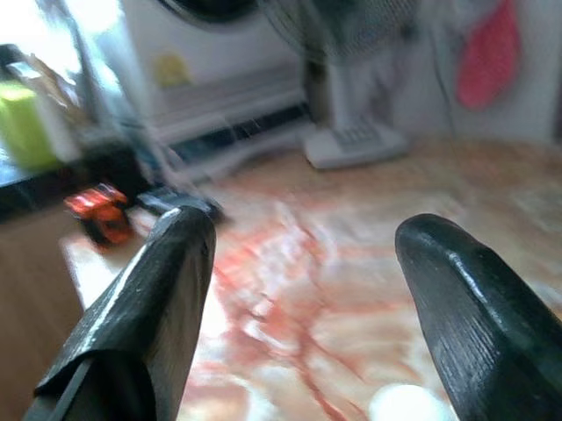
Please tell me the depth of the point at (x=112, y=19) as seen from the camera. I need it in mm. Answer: 873 mm
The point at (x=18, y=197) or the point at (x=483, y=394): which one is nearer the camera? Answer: the point at (x=483, y=394)
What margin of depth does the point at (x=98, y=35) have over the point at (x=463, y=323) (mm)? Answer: 922 mm
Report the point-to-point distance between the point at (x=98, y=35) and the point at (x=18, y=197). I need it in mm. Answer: 490 mm
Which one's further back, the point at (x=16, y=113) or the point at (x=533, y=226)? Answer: the point at (x=16, y=113)
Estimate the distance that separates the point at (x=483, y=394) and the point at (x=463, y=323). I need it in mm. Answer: 12 mm
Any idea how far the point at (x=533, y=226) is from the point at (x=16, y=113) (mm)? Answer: 1147 mm
